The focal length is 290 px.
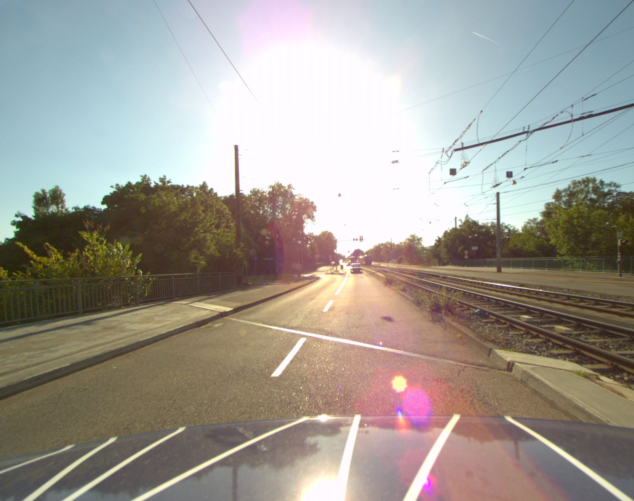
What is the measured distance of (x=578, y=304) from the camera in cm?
908

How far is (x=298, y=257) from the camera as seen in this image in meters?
60.0

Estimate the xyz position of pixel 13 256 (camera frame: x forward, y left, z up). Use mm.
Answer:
(19733, 17276, -462)

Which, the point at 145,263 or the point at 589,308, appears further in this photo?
the point at 145,263

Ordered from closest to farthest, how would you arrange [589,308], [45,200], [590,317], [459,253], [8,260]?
[590,317]
[589,308]
[8,260]
[45,200]
[459,253]

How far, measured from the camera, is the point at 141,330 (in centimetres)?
829

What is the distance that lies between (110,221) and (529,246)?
2198 inches

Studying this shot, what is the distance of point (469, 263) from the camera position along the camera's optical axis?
50393 mm

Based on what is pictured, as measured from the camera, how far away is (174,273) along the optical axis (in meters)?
17.9

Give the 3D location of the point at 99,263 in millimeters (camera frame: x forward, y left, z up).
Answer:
(12333, 8026, -559)

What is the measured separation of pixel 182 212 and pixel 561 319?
2285cm

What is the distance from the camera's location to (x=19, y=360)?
19.6 ft

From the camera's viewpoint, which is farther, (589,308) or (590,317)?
(589,308)

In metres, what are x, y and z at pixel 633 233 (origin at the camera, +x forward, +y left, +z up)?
(21.69, -27.33, 1.53)

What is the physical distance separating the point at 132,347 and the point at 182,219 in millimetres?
17210

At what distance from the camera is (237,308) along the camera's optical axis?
1163 cm

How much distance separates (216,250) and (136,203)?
6.24 metres

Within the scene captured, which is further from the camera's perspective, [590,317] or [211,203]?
[211,203]

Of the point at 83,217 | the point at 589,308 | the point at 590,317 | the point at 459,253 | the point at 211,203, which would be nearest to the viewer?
the point at 590,317

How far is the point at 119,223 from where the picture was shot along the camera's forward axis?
77.1 ft

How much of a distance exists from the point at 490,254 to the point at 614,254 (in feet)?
123

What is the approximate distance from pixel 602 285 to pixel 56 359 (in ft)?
74.3

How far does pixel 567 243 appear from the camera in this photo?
80.4ft
